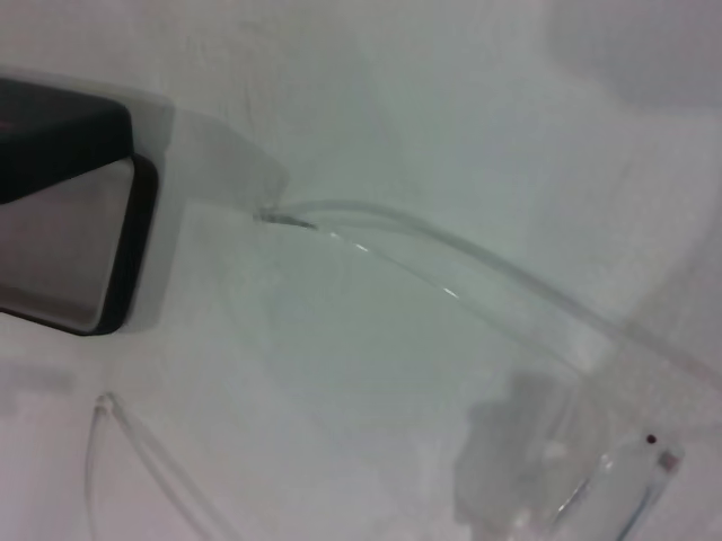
How far is the lens at (x=587, y=475) from me, looking through this camera? Reply in plain English.
The distance from the camera to the lens at (x=587, y=475) is 21cm.
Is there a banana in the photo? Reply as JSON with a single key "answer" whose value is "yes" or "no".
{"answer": "no"}
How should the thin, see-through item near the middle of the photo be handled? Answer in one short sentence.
Grip it gently so that the thin part doesn't bend or snap.
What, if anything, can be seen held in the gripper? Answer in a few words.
Nothing that can be seen
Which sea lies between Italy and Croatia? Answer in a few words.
The Adriatic Sea
